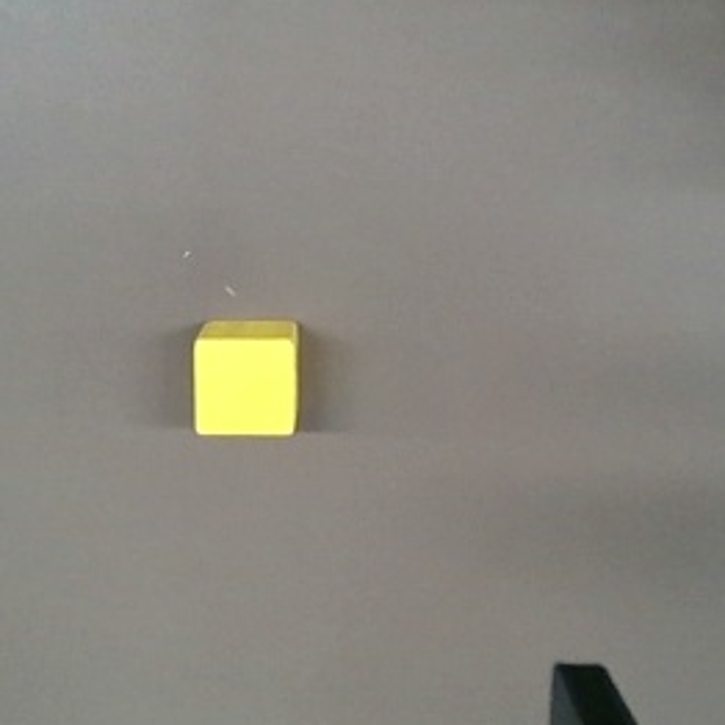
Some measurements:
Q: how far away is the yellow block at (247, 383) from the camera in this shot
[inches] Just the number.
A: 20.9
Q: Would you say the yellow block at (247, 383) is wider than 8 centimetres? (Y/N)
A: N
